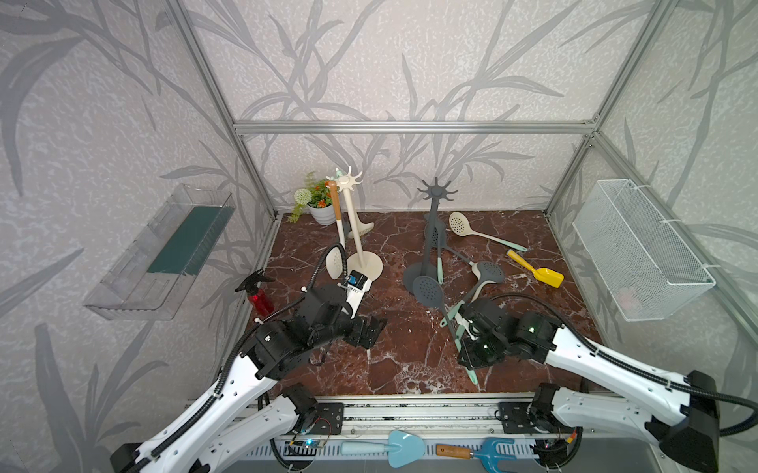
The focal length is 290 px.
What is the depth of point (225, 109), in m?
0.896
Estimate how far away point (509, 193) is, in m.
1.216
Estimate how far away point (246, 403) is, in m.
0.447
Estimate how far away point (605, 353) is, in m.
0.469
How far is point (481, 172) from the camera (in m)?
1.136
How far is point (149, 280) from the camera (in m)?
0.646
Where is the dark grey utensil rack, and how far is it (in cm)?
(436, 191), 72.0 cm
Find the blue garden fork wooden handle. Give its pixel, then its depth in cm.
(491, 445), 69.8 cm
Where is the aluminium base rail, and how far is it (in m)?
(426, 417), 0.764 m
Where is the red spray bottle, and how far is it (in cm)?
(259, 301), 88.3 cm
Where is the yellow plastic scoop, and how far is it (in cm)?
(547, 276), 101.3 cm
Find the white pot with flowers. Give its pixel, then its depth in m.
(314, 196), 1.078 m
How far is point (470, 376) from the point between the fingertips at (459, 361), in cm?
4.8
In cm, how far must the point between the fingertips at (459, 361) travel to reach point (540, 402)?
19.4
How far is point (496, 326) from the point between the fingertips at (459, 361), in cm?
21.9
